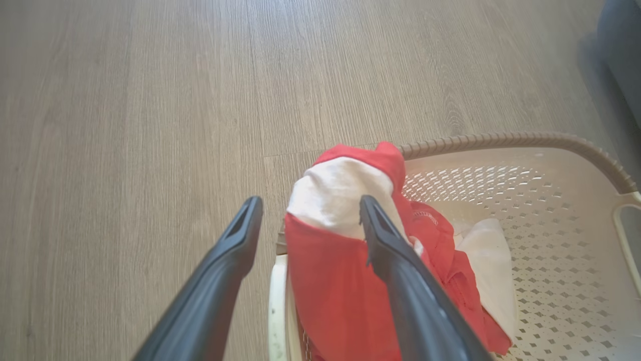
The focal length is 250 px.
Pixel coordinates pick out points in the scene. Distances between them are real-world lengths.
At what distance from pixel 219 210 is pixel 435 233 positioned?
0.254 m

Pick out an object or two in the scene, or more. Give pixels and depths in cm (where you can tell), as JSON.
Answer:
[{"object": "basket", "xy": [526, 138], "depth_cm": 18.5}, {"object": "clothing", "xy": [330, 291]}]

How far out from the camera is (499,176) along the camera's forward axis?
0.238 m

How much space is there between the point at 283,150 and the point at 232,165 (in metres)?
0.072

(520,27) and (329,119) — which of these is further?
(520,27)

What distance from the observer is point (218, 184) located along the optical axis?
12.72 inches

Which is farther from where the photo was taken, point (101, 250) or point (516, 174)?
point (101, 250)

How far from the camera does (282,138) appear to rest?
1.135 ft

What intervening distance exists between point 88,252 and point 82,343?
10.3 centimetres

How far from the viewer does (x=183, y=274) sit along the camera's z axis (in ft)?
0.956

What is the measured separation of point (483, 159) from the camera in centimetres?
20.7

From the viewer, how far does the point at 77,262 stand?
0.290m

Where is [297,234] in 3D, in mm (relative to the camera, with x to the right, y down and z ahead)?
(-10, 29, 116)

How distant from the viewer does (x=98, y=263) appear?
29.0 centimetres

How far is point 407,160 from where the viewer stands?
184 mm

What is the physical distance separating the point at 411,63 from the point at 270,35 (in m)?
0.233

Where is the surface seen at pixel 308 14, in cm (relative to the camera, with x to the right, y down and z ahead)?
(-1.6, -26.7, 40.9)

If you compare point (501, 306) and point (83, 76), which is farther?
point (83, 76)
